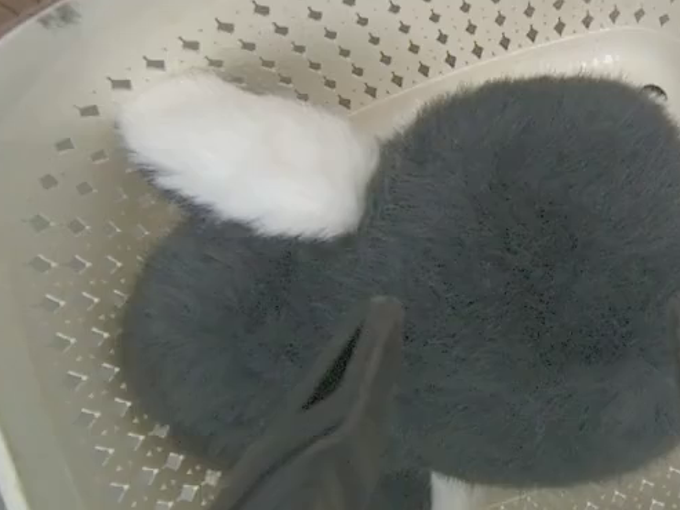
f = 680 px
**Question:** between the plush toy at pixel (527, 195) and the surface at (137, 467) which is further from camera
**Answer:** The surface at (137, 467) is further away.

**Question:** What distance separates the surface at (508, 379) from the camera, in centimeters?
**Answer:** 19.1 cm or so.

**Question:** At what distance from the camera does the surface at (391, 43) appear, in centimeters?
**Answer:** Approximately 26.9 cm.

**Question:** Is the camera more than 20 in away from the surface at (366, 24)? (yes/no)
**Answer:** No

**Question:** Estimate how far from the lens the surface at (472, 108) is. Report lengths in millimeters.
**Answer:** Somewhere near 221 mm.

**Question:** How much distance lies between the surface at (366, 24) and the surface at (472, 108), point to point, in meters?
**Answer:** Around 0.058 m.

